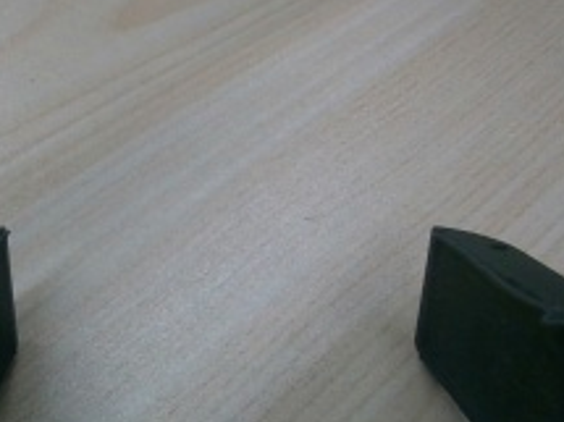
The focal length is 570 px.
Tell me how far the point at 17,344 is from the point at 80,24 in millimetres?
85

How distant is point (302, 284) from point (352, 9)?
83mm

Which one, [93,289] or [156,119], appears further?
[156,119]

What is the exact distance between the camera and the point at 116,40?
0.457 ft

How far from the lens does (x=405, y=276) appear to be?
119 millimetres

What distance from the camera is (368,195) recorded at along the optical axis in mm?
127

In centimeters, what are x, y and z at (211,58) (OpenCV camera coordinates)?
(-1.8, -3.8, 14.1)

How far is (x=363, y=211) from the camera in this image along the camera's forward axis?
0.125m

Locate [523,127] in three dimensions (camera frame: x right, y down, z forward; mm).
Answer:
(55, -19, 145)

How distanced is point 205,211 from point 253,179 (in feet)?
0.043

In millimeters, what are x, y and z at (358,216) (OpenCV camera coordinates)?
(15, 1, 124)

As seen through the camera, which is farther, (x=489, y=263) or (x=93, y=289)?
(x=93, y=289)

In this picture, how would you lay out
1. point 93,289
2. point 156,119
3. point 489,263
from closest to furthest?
1. point 489,263
2. point 93,289
3. point 156,119

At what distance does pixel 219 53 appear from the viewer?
142mm

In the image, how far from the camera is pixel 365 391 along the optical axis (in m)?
0.105

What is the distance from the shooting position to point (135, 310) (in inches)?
4.10

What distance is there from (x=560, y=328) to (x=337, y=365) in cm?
4.4

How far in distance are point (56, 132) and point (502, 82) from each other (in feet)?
0.356

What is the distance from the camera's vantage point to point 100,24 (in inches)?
5.56

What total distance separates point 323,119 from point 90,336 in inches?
2.85

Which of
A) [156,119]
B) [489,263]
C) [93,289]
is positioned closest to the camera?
[489,263]

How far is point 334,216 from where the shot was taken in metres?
0.123
